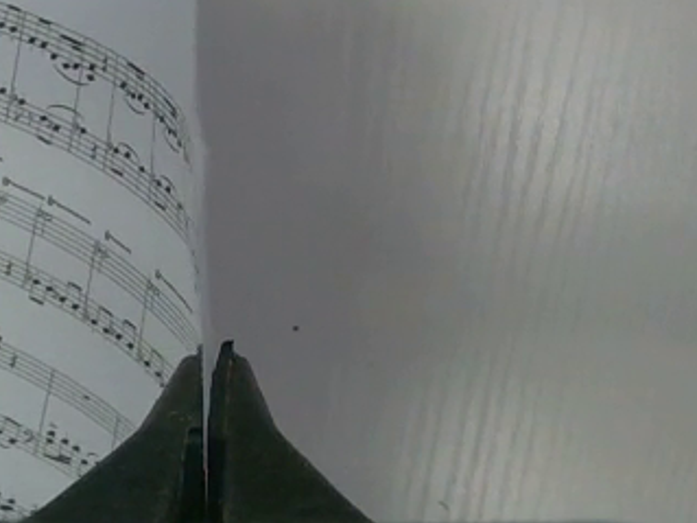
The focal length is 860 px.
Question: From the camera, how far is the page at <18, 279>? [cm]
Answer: Approximately 22.2 cm.

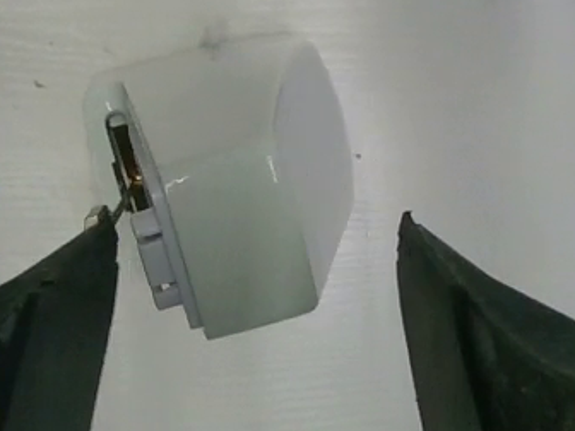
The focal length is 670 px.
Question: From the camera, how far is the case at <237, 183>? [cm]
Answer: Approximately 12.9 cm.

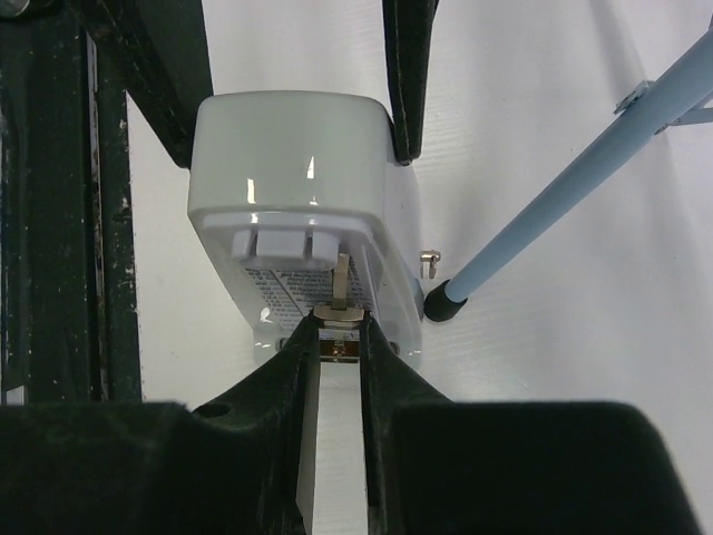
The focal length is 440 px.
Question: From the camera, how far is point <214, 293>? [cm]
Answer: Approximately 28.5 cm.

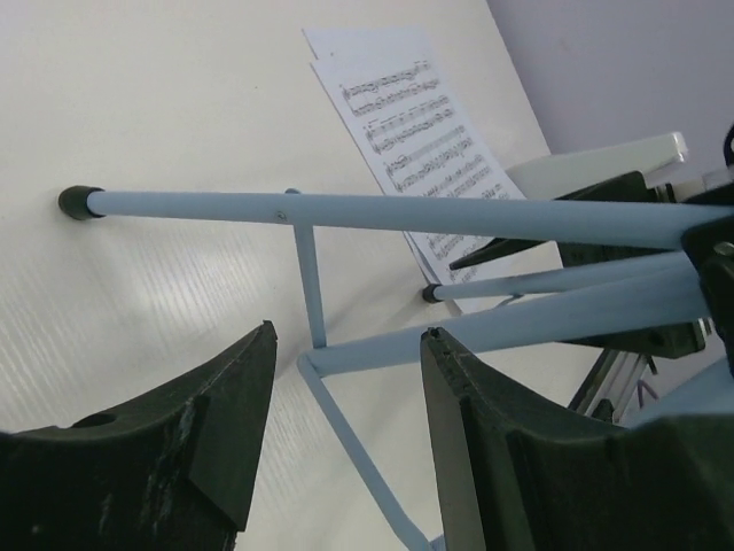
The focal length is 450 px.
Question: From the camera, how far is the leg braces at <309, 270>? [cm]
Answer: Approximately 23.8 cm.

